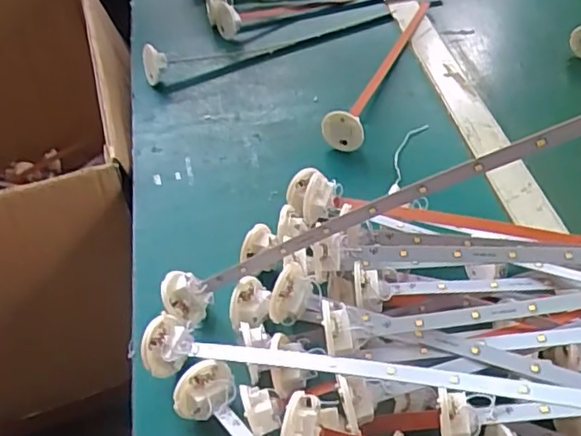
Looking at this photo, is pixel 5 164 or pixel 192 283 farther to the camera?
pixel 5 164

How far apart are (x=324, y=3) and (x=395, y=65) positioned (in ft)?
0.56

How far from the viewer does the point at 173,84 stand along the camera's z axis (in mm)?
651

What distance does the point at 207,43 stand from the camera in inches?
28.09

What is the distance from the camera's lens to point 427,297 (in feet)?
1.27

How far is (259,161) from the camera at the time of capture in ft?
1.81

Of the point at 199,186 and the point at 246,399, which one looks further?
the point at 199,186

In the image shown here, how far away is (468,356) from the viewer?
0.34 metres

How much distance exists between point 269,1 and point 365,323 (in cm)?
53.6

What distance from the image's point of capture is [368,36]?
0.70m

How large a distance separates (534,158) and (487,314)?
243mm

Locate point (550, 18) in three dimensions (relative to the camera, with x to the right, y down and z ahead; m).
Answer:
(0.315, -0.242, 0.711)

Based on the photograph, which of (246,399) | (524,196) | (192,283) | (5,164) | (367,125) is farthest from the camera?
(5,164)

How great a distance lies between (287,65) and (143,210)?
0.25 m

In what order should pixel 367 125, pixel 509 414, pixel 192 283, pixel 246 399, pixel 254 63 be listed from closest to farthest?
pixel 509 414 → pixel 246 399 → pixel 192 283 → pixel 367 125 → pixel 254 63

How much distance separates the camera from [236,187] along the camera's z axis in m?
0.53

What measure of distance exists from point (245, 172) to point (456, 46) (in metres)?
0.33

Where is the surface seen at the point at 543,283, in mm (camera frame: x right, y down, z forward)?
(161, 42, 374)

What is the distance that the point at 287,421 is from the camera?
12.46 inches

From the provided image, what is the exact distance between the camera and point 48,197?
511mm

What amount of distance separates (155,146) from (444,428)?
1.230 ft

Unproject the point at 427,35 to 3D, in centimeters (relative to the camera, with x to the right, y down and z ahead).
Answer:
(15.9, -21.2, 68.9)

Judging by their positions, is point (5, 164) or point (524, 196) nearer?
point (524, 196)
